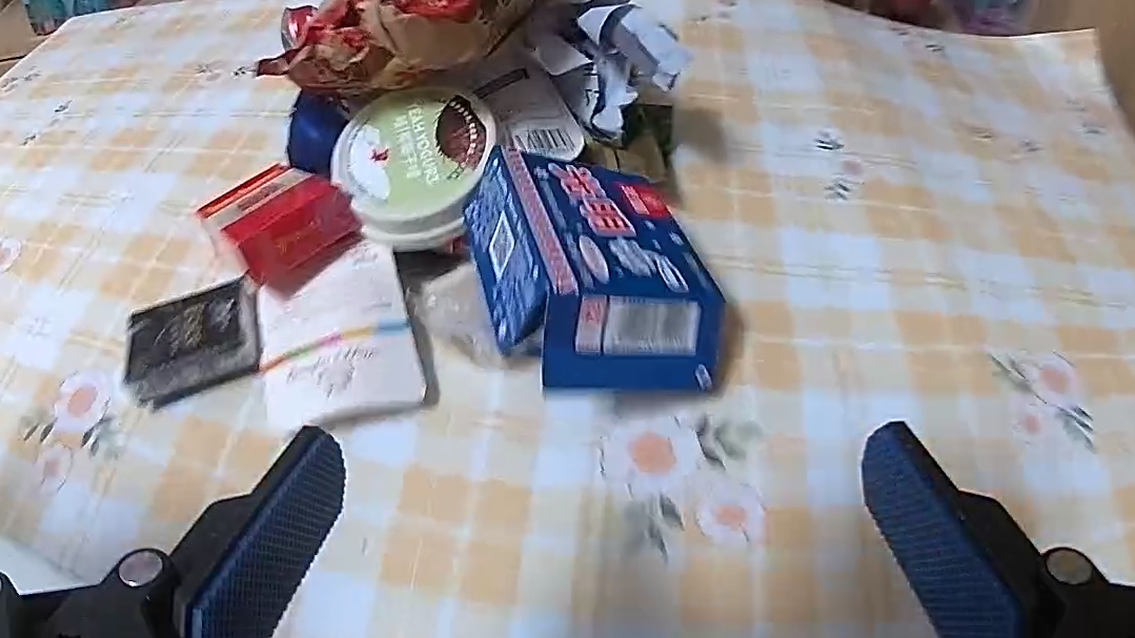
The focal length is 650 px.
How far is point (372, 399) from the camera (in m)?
0.24
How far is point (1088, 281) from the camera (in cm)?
32.0
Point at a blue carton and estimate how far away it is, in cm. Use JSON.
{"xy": [579, 250], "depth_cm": 23.5}
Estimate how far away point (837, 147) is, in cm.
39.6
